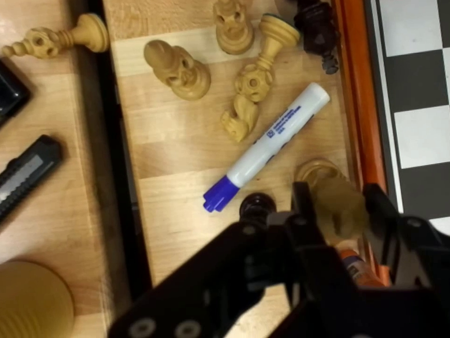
How long is the white marker @ (276, 136) from one end to the other? approximately 12.0 centimetres
Please tell me the depth of the white marker @ (276, 136) as seen from the camera. approximately 24.1 centimetres
From this photo, how wide is the white marker @ (276, 136)? approximately 1.6 centimetres
How far is the orange glue stick @ (360, 267) from me, looking through this camera? approximately 23.8 centimetres
